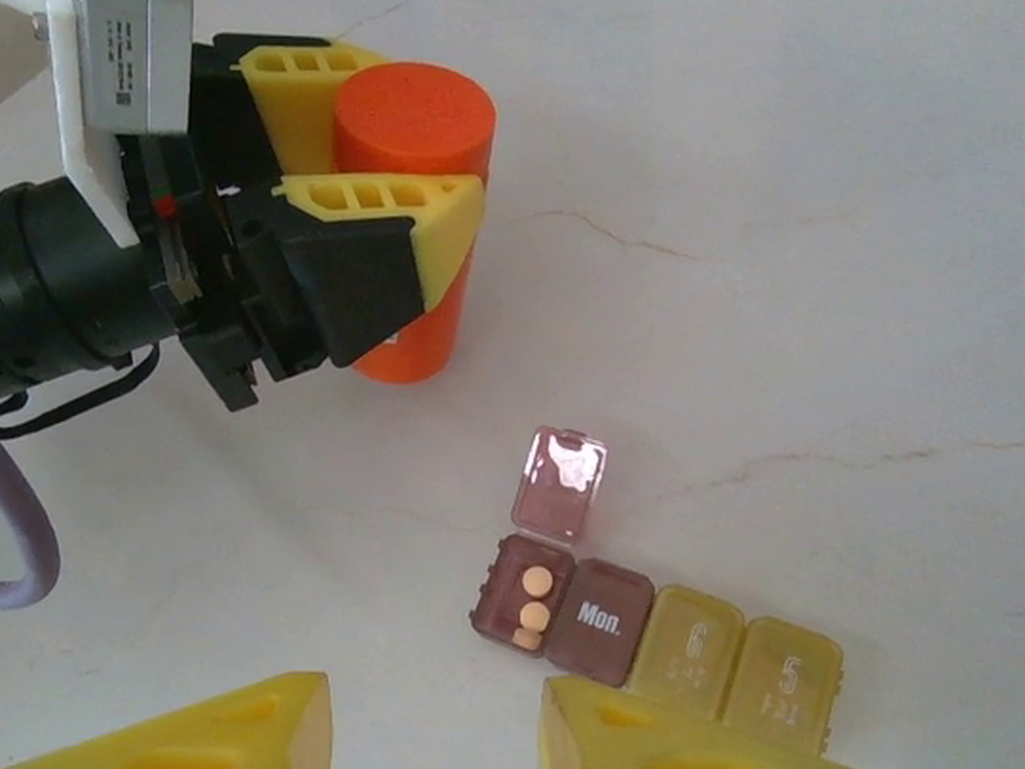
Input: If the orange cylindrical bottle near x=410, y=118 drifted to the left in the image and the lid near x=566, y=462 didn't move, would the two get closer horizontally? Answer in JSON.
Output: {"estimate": "no"}
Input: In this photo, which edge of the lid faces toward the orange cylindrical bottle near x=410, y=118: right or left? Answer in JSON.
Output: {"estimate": "left"}
